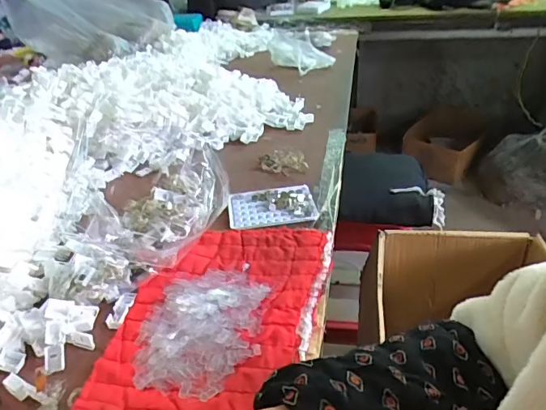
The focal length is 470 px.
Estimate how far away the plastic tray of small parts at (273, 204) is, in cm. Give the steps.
Opposite edges: (228, 212), (314, 202)
Physical size ≈ 13.4 cm
Size in pixels = √((314 - 228)² + (212 - 202)²) = 87 px
Depth = focal length × physical size / size in pixels = 470 × 13.4 / 87 = 72.4 cm
